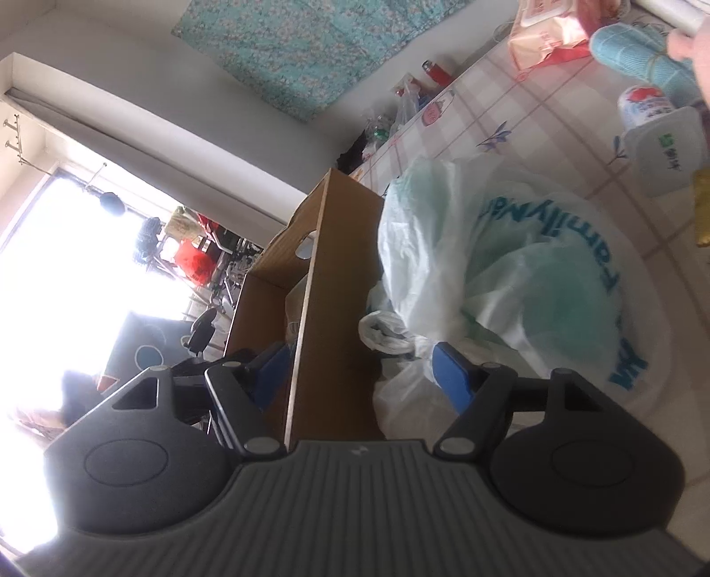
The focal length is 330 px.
sensor-to-spot at x=200, y=88 distance - 1.59 metres
measured distance the spot at x=397, y=10 to the spot at x=217, y=106 - 1.13 metres
the spot at x=397, y=10 range from camera - 1.23 metres
nearer of the spot at x=217, y=106 and the spot at x=128, y=226 - the spot at x=217, y=106
camera depth of the spot at x=300, y=166 - 1.85 metres
